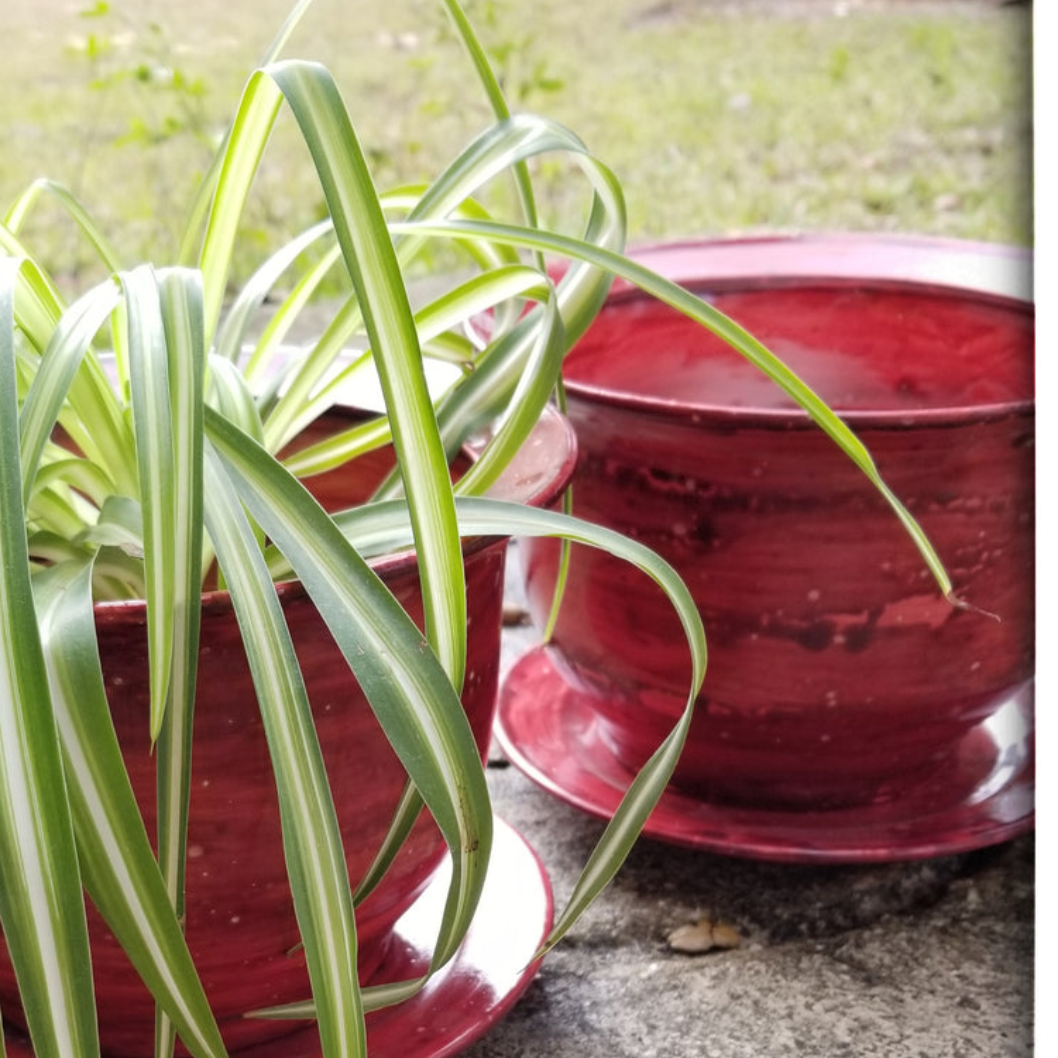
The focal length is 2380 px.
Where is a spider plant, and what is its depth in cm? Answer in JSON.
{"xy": [9, 596], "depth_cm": 53.0}
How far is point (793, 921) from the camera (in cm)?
75.3
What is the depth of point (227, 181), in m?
0.648
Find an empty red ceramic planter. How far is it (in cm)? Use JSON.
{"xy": [803, 552], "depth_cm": 72.8}
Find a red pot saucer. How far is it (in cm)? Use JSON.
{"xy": [387, 1031], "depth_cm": 66.7}
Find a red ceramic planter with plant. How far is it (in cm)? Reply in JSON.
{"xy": [256, 865], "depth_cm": 62.1}
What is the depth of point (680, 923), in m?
0.755
